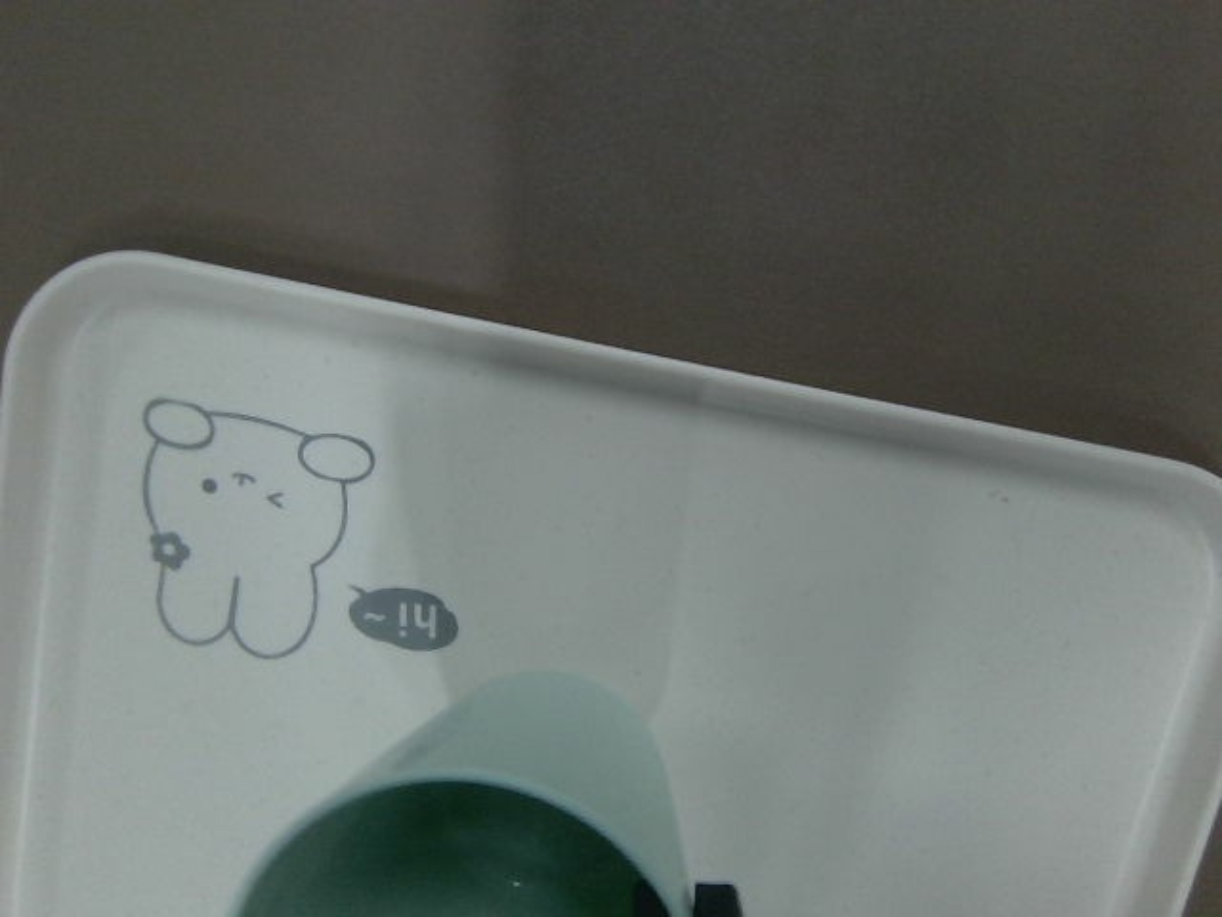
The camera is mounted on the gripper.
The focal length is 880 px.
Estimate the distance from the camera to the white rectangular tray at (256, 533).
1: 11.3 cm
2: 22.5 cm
2
